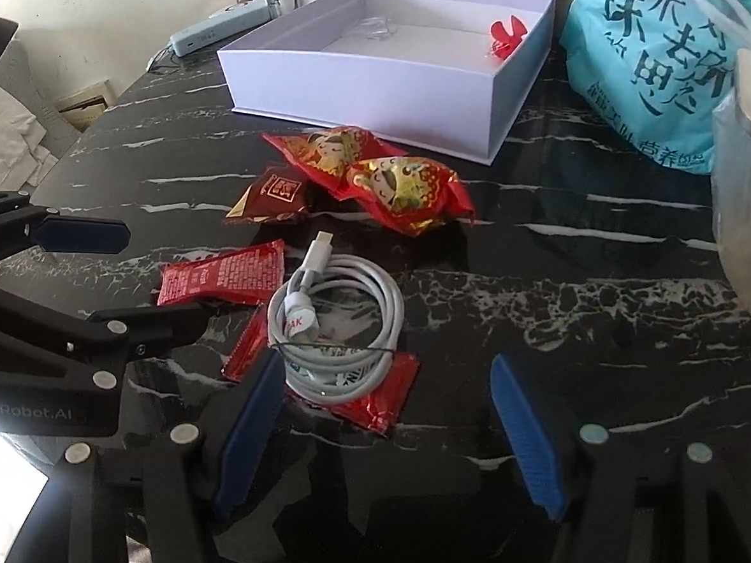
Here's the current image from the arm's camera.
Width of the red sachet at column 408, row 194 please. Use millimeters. Around 37 millimeters across.
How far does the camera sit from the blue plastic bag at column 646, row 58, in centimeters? Looks like 16.8 centimeters.
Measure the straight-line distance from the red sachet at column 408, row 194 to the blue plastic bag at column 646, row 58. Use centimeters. Approximately 16.2 centimeters.
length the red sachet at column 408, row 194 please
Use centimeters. Estimated 5.5 centimeters.
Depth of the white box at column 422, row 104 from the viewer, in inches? 8.6 inches, roughly.
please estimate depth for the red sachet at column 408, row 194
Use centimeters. 17.6 centimeters from the camera.
